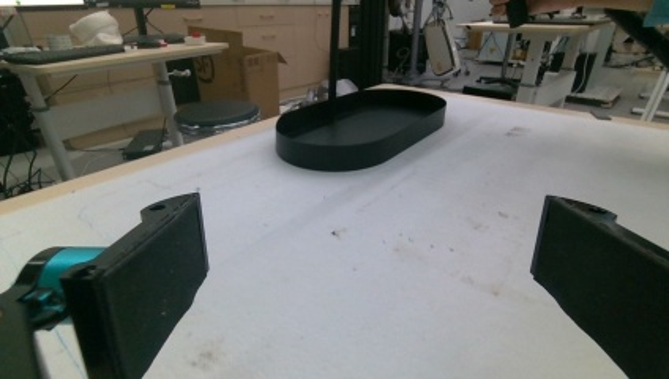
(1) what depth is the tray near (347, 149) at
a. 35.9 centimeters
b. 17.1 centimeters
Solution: a. 35.9 centimeters
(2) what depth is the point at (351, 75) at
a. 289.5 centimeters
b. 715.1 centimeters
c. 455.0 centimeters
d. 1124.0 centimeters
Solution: a. 289.5 centimeters
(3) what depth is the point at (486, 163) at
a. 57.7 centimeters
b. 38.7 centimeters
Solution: b. 38.7 centimeters
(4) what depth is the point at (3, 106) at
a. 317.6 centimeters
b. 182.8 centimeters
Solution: b. 182.8 centimeters
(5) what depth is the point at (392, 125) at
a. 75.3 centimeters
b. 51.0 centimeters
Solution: b. 51.0 centimeters
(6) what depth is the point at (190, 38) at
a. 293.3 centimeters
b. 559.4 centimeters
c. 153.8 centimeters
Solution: c. 153.8 centimeters
